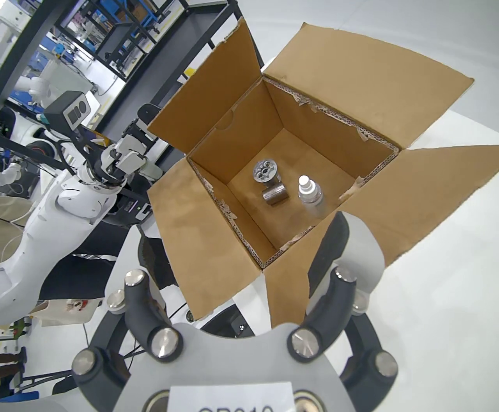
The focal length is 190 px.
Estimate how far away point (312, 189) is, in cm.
30.6
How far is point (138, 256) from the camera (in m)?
0.092
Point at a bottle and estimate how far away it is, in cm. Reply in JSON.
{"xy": [310, 192], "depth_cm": 30.7}
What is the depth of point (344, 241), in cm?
8.1
